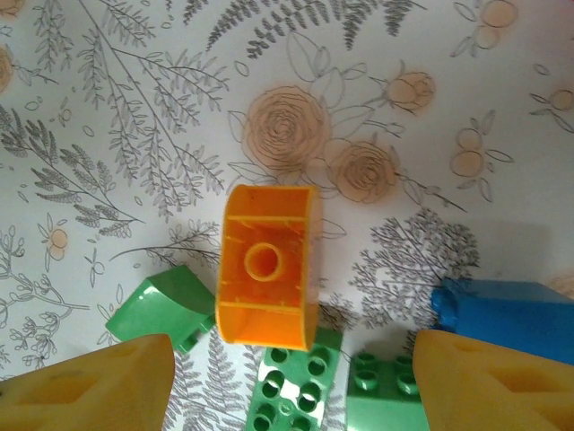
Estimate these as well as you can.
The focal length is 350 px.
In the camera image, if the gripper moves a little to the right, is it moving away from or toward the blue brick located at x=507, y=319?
Toward

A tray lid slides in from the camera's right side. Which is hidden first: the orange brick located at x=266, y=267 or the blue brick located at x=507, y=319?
The blue brick

